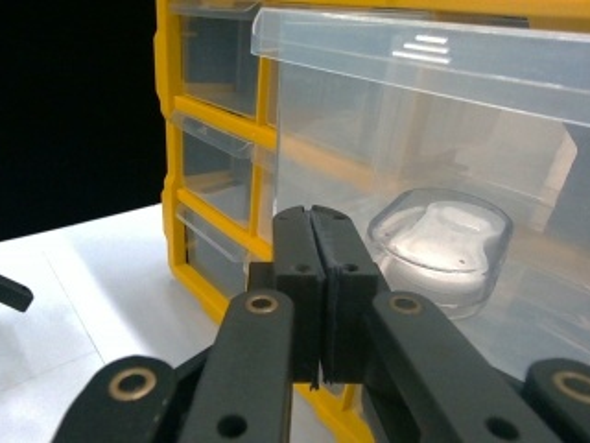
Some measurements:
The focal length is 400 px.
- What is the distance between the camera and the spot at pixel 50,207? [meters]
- 1.139 meters.
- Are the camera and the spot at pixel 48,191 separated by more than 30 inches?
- Yes.
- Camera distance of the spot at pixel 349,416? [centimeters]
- 30.4 centimeters.
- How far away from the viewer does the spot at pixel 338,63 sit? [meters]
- 0.098 meters.
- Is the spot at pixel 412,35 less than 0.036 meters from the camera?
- No.
